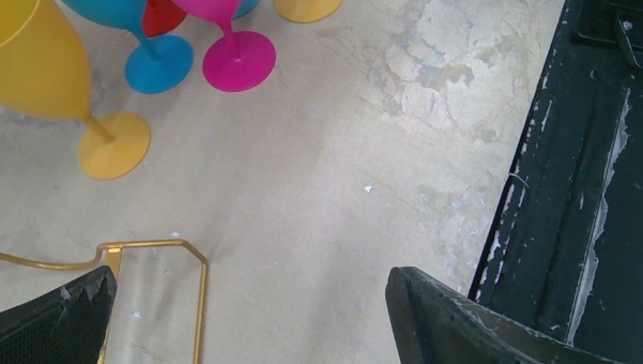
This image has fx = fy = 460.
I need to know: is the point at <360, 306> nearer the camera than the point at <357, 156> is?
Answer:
Yes
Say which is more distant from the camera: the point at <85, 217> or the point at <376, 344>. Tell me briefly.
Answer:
The point at <85, 217> is deeper.
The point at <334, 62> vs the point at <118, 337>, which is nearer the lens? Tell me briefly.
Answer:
Looks like the point at <118, 337>.
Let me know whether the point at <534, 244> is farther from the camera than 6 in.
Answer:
Yes
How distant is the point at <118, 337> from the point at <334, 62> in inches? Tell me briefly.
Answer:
About 12.1 in, straight-line.
